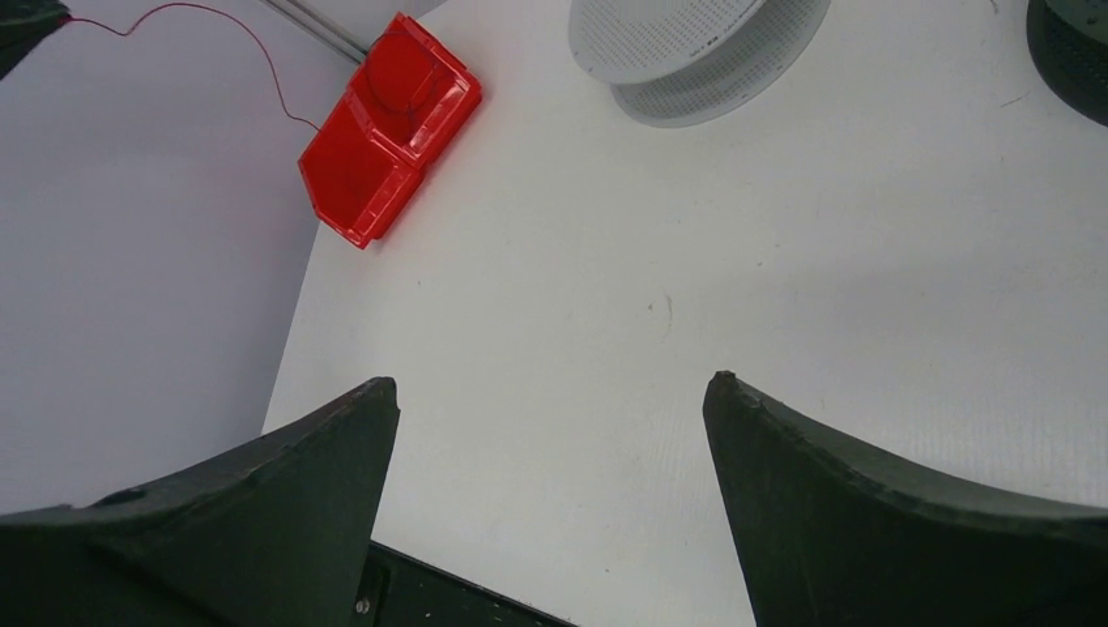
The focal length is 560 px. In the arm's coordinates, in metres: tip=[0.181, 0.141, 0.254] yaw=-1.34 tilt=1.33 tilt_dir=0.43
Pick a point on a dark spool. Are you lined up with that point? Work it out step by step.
Dark spool: at (1070, 52)
Spot straight below the gripper: (808, 462)
Gap right in the picture ≈ 0.170 m
Gap up in the picture ≈ 0.202 m
Picture right, in the arm's axes = (cos(yaw), sin(yaw)) = (cos(-1.34), sin(-1.34)) = (0.229, -0.973)
Picture up, in the arm's axes = (-sin(yaw), cos(yaw)) = (0.973, 0.229)
Move = gap right · picture right + gap up · picture up = 0.170 · (0.229, -0.973) + 0.202 · (0.973, 0.229) = (0.235, -0.119) m
Goal = tip + move = (0.181, 0.141) + (0.235, -0.119) = (0.416, 0.022) m
Length of the move = √(0.235² + (-0.119)²) = 0.263 m
Lined up (within 0.02 m)? 0.263 ≥ 0.02, so no
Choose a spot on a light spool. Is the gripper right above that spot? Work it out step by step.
Light spool: at (693, 39)
Spot straight below the gripper: (808, 462)
Gap right in the picture ≈ -0.012 m
Gap up in the picture ≈ 0.281 m
Picture right, in the arm's axes = (cos(yaw), sin(yaw)) = (cos(-1.34), sin(-1.34)) = (0.229, -0.973)
Picture up, in the arm's axes = (-sin(yaw), cos(yaw)) = (0.973, 0.229)
Move = gap right · picture right + gap up · picture up = -0.012 · (0.229, -0.973) + 0.281 · (0.973, 0.229) = (0.271, 0.076) m
Goal = tip + move = (0.181, 0.141) + (0.271, 0.076) = (0.452, 0.217) m
Length of the move = √(0.271² + 0.076²) = 0.281 m
Lined up (within 0.02 m)? 0.281 ≥ 0.02, so no
